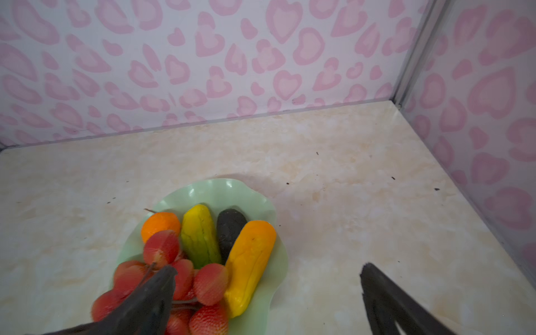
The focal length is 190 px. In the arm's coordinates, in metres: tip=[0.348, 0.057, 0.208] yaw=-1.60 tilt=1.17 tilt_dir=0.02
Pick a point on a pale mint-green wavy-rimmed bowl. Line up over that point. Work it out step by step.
Pale mint-green wavy-rimmed bowl: pixel (222, 193)
Going straight down, the gripper lands at: (285, 313)
Error right in the picture ≈ -0.089 m
Error up in the picture ≈ 0.149 m
Picture right, in the arm's axes = (cos(yaw), sin(yaw)) = (cos(-1.60), sin(-1.60)) = (-0.029, -1.000)
Picture up, in the arm's axes = (-sin(yaw), cos(yaw)) = (1.000, -0.029)
Move = error right × picture right + error up × picture up = -0.089 × (-0.029, -1.000) + 0.149 × (1.000, -0.029) = (0.152, 0.085) m
Target = tip + move = (0.348, 0.057) + (0.152, 0.085) = (0.500, 0.142) m
Length of the move = √(0.152² + 0.085²) = 0.174 m
Lined up before the move (within 0.02 m)? 0.174 ≥ 0.02, so no
